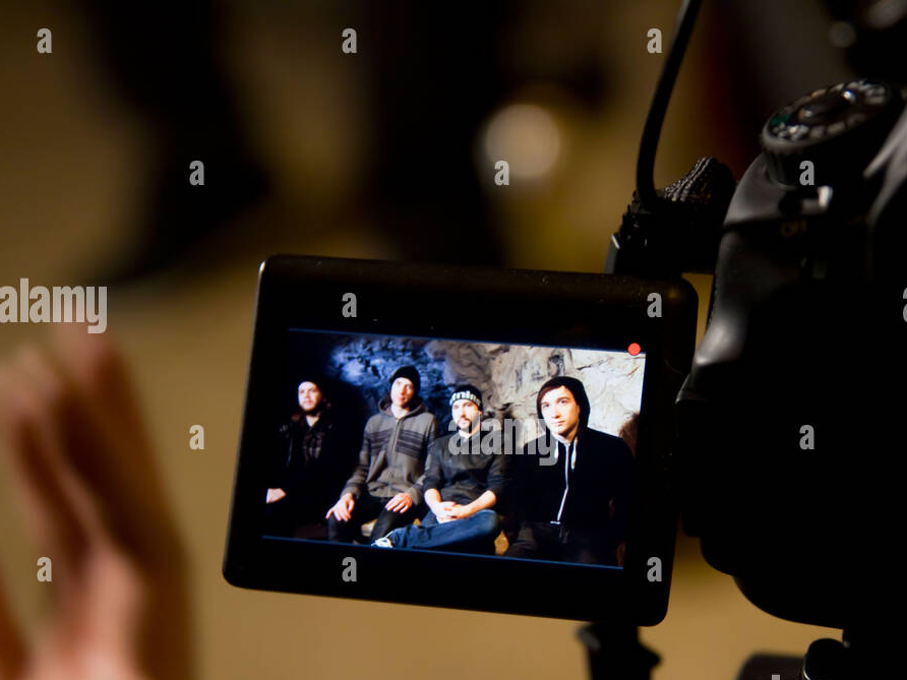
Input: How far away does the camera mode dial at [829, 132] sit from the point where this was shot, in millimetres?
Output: About 235 mm.
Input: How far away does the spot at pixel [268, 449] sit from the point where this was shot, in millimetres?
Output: About 273 mm.
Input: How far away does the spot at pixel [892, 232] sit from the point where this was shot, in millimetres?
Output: About 223 mm.
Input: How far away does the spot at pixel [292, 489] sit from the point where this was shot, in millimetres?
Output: About 274 mm.
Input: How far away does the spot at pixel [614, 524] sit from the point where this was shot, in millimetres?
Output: About 269 mm.
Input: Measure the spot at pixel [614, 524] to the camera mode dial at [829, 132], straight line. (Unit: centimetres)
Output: About 7.7 cm.
